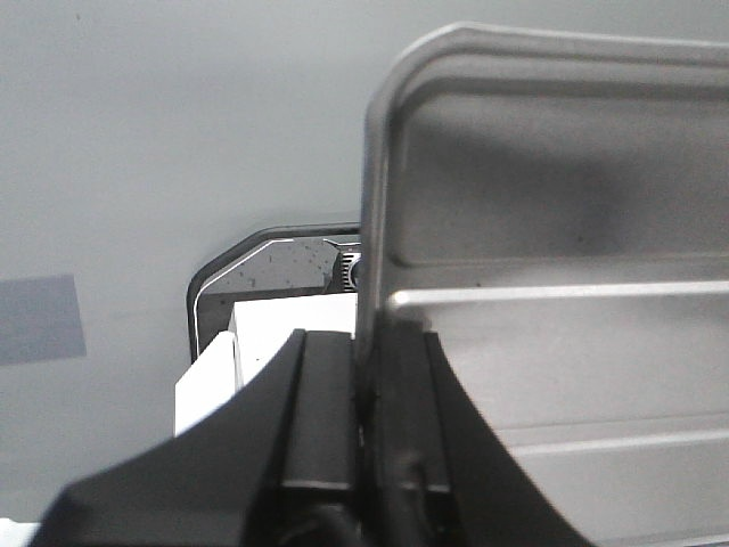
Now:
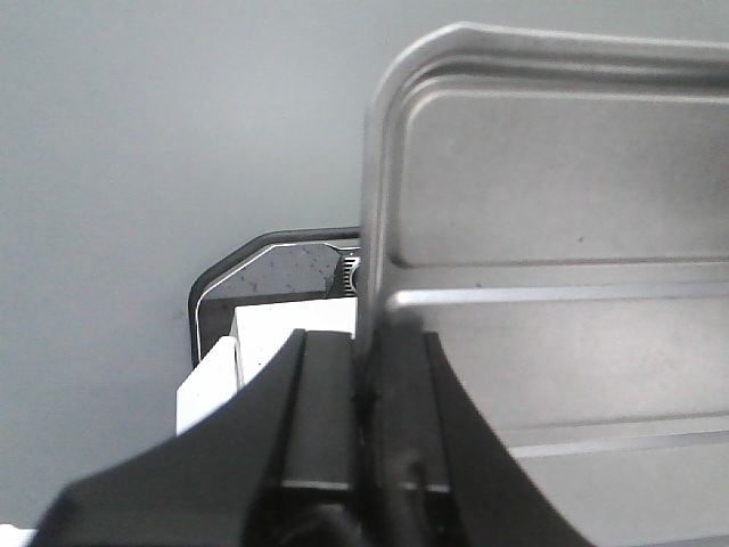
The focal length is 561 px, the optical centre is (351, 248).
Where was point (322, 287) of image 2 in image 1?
[321, 283]
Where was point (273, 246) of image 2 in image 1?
[272, 242]
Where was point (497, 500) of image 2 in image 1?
on the gripper
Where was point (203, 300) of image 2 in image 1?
[201, 295]
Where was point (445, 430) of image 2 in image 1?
on the gripper
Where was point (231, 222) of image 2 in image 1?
[230, 217]
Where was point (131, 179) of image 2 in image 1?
[129, 174]
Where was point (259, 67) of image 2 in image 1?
[257, 62]
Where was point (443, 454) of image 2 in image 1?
on the gripper
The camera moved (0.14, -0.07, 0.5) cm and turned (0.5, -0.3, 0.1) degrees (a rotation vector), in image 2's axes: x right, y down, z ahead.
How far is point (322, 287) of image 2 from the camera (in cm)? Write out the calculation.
In image 1: (321, 283)
Lens distortion: small
Without the rotation = (321, 283) rotated by (-0.5, 0.3, -0.1) degrees = (324, 288)
Shift in x = 324 - 322 = 2 px, too small to triangulate
Depth by eye ≈ 96.2 cm
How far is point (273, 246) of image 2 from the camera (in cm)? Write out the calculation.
In image 1: (272, 242)
Lens distortion: small
Without the rotation = (272, 242) rotated by (-0.5, 0.3, -0.1) degrees = (275, 247)
Shift in x = 275 - 273 = 2 px, too small to triangulate
Depth by eye ≈ 96.9 cm
